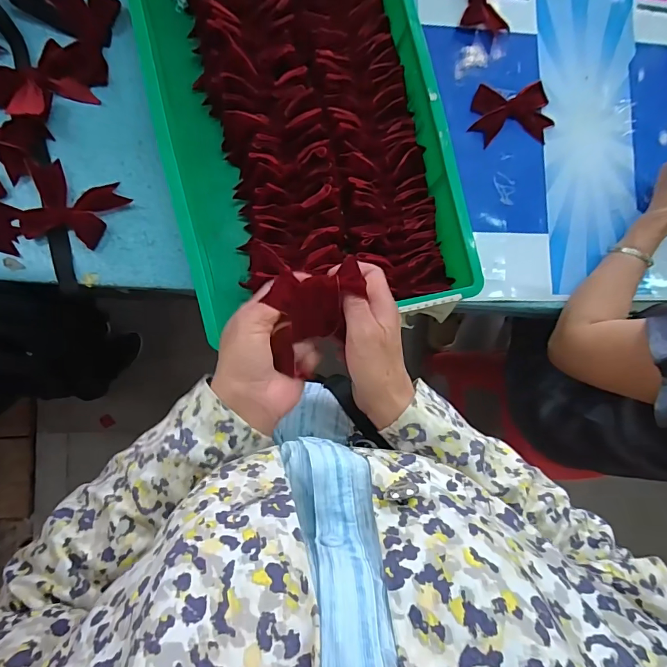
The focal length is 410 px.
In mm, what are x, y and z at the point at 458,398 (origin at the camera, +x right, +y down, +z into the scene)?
(355, 191, 1181)

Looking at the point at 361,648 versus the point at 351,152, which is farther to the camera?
the point at 351,152

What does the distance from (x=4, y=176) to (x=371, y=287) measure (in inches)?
21.41

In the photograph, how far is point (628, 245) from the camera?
2.164ft

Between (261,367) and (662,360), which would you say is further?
(662,360)

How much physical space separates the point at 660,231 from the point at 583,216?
0.346 ft

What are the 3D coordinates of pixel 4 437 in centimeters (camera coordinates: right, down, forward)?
(-95.8, 30.6, 113.7)

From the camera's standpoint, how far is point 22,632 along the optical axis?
8.00 inches

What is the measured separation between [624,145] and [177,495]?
0.862m

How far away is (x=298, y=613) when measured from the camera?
168 mm

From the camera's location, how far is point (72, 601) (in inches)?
9.47

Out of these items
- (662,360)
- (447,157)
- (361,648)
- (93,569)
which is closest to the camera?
(361,648)

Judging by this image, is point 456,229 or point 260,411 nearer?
point 260,411

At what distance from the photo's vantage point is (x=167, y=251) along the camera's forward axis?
1.901 ft

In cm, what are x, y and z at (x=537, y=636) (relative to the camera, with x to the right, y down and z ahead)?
(8.1, 12.1, 15.9)

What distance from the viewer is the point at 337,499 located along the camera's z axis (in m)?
0.244

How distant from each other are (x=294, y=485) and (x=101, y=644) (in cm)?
12.5

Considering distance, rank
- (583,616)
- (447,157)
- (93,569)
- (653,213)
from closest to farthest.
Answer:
(583,616) → (93,569) → (447,157) → (653,213)

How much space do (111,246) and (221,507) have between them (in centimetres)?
47.3

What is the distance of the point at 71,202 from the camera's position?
21.93 inches

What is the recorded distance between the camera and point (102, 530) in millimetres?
261

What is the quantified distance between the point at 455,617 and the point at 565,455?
664 mm

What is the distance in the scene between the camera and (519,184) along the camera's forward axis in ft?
2.261
